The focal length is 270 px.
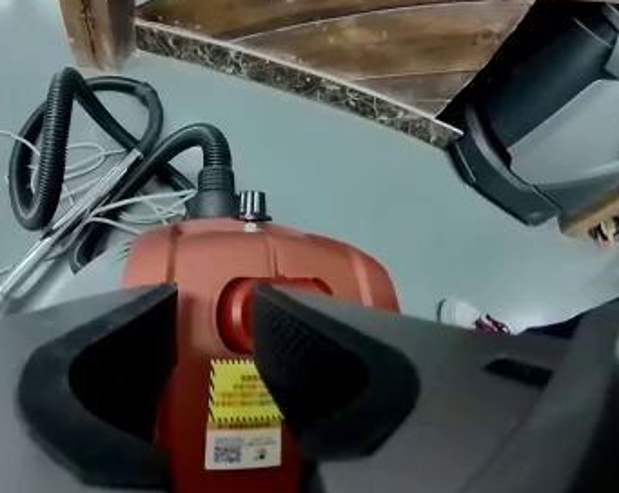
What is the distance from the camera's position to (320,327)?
3.27 inches

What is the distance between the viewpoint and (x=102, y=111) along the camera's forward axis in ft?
1.258

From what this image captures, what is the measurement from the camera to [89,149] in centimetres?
44.6

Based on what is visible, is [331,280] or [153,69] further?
[153,69]

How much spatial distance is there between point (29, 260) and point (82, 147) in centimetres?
28.3

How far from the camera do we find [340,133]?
77.3 centimetres

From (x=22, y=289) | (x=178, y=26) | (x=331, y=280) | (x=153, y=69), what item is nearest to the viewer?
(x=331, y=280)

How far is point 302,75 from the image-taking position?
2.252 ft

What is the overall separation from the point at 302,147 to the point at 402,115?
36.5 cm

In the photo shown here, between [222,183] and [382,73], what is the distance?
0.644 metres

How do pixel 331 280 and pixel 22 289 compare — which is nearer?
pixel 331 280

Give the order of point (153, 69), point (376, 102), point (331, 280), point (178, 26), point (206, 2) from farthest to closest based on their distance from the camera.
point (376, 102)
point (153, 69)
point (178, 26)
point (206, 2)
point (331, 280)

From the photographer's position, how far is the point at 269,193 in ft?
2.047

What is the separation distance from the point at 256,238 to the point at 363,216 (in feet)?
1.965

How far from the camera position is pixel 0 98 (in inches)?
13.24

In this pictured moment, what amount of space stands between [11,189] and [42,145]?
0.253 meters

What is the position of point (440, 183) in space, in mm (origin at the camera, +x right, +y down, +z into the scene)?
(421, -175, 880)

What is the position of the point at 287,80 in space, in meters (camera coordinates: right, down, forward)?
(-0.039, -0.474, 0.703)

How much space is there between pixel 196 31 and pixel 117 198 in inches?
20.67

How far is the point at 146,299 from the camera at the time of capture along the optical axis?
0.081 metres

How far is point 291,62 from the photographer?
65.2cm

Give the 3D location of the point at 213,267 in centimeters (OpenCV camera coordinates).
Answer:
(-4.3, 1.1, 12.4)

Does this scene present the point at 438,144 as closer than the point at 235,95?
No
